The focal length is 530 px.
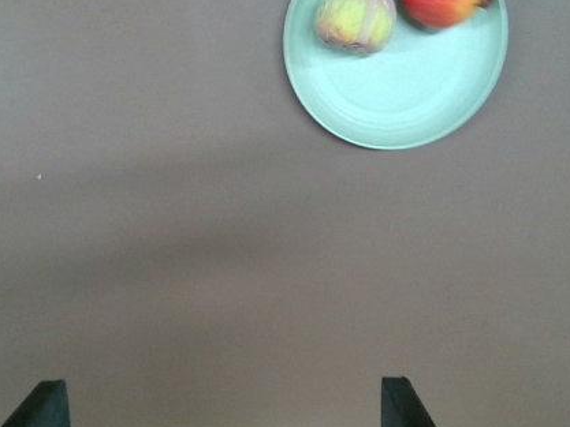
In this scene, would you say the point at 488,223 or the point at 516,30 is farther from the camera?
the point at 488,223

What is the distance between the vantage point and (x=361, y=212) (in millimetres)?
612

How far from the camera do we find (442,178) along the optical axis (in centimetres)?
59.7

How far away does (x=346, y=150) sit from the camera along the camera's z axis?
1.948 feet

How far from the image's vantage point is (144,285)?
0.648m

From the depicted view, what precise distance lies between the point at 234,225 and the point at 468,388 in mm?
349

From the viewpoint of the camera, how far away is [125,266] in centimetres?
64.2

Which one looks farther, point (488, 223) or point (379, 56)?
point (488, 223)

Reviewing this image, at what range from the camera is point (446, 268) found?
2.050 ft

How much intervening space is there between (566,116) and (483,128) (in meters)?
0.087

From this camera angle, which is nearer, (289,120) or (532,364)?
(289,120)

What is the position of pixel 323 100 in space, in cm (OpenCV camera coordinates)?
(4.1, -12.2, 56.8)

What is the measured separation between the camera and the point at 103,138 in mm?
601

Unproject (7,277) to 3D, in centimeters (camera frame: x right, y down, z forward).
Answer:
(-35.1, 8.1, 65.3)

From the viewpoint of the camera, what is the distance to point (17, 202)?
24.65 inches

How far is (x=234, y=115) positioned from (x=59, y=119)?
0.205 metres

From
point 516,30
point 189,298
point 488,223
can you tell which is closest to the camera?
point 516,30

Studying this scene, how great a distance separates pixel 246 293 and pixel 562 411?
41.3 cm

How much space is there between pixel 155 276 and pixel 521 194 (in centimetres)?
43.5

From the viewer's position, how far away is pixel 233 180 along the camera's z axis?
608mm

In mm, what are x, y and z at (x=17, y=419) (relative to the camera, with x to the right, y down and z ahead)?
(-64, 49, 123)

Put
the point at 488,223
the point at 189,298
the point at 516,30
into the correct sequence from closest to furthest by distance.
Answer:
the point at 516,30 < the point at 488,223 < the point at 189,298

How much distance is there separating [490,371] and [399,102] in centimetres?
34.6
